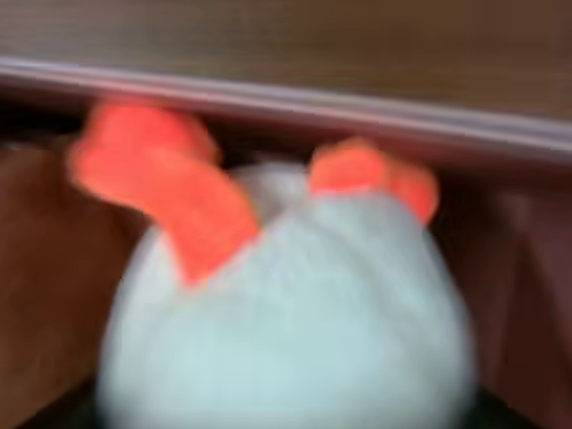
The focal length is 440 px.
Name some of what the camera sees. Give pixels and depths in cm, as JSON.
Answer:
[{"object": "white plush", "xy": [287, 329], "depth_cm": 7.7}]

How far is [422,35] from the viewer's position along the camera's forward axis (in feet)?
0.528

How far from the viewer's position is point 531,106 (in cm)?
15.5

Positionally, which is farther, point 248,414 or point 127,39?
point 127,39

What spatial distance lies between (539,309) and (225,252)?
11.0cm

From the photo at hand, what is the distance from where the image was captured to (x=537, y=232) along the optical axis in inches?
5.67

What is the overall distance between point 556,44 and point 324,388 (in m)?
0.151

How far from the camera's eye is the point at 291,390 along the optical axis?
0.072 metres

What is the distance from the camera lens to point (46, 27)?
18.7 centimetres

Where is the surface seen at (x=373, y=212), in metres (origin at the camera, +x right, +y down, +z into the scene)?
(0.018, 0.000, 0.091)

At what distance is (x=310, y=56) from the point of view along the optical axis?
16.8cm

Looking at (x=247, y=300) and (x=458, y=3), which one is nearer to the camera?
(x=247, y=300)

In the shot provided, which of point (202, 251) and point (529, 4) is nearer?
point (202, 251)

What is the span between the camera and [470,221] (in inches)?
6.11

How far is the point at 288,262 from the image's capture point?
0.272 ft

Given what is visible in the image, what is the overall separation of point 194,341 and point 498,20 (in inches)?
6.07

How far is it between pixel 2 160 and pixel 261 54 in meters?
0.098

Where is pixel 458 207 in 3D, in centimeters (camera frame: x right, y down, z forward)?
(6.2, -0.3, 15.6)
